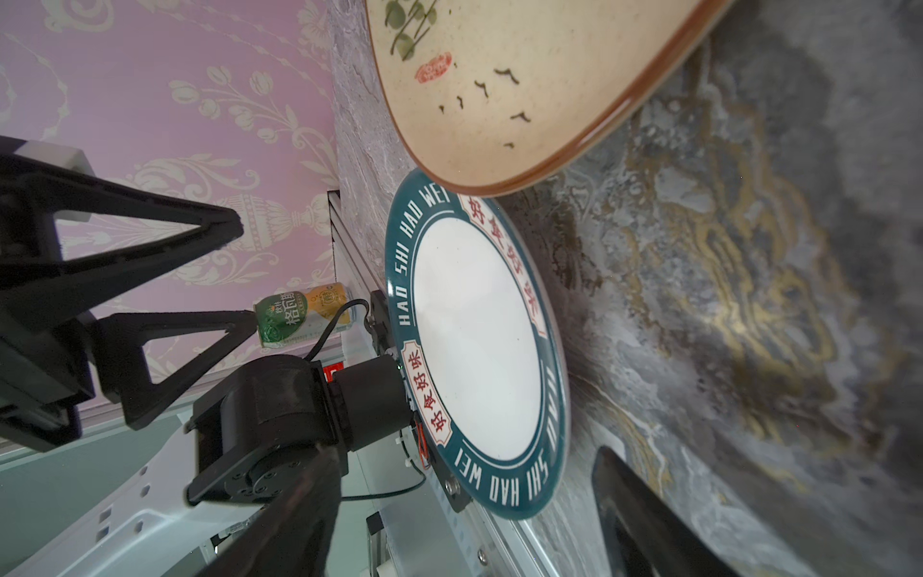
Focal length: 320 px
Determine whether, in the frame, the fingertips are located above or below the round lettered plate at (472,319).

below

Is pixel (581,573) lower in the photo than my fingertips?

yes

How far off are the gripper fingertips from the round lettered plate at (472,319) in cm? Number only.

9.7

